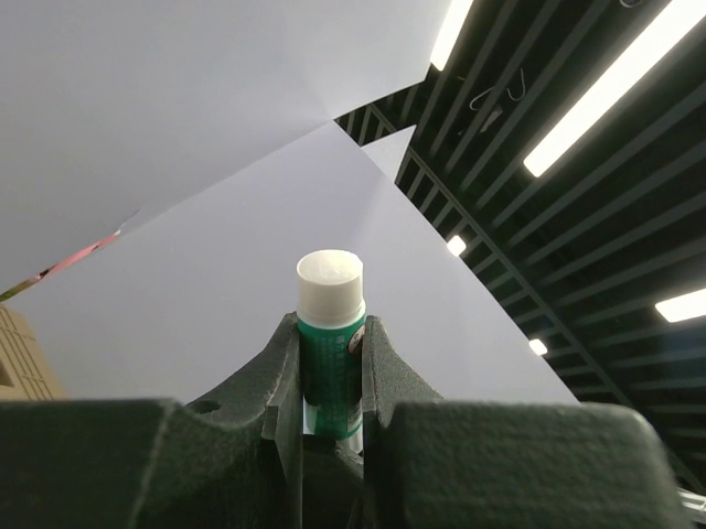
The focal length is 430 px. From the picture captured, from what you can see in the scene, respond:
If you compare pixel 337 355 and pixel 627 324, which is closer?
pixel 337 355

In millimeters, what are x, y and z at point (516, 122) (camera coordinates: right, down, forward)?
(793, -729, 2132)

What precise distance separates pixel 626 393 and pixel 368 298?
2.44m

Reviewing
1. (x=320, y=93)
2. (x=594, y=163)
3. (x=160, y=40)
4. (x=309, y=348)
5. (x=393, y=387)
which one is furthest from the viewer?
(x=594, y=163)

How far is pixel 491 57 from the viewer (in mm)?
2061

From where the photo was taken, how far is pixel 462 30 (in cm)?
215.3

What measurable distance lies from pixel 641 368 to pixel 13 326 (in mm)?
2839

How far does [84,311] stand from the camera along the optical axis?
0.83 meters

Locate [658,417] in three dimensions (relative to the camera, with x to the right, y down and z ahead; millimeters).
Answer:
(1766, 864, 2506)

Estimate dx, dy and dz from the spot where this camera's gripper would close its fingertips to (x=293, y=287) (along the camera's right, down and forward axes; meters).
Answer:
(-0.121, 0.016, 0.731)

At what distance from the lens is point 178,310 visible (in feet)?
2.78

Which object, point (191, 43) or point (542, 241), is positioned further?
point (542, 241)

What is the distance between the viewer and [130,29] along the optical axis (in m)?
0.57

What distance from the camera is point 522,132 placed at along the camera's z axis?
7.154ft

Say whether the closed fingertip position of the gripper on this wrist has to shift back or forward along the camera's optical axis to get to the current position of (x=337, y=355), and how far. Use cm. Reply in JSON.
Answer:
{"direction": "back", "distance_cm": 2.3}

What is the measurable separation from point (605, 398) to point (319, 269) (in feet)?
10.48

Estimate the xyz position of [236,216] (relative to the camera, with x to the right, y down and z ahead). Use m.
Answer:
(-0.256, -0.114, 0.922)

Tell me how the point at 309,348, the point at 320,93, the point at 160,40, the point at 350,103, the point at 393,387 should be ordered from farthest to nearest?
the point at 350,103 > the point at 320,93 > the point at 160,40 > the point at 309,348 > the point at 393,387

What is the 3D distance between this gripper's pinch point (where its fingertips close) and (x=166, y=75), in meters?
0.67

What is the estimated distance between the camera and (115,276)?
861 millimetres

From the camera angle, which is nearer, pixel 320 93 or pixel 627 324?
pixel 320 93

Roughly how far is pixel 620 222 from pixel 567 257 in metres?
0.44

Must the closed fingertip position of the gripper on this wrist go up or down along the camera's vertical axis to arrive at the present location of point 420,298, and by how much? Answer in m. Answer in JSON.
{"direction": "down", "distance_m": 0.039}

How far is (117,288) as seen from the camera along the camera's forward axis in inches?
33.57

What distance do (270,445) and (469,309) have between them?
0.87 m

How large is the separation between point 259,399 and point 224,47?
74.1cm

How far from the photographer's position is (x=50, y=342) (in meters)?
0.81
